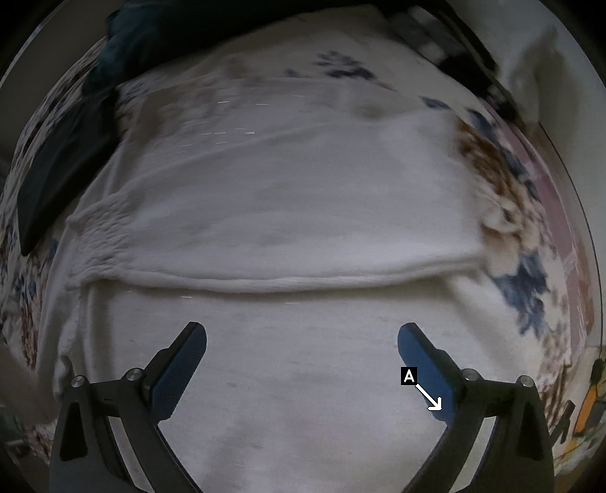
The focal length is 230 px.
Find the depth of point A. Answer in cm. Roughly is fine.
About 6 centimeters
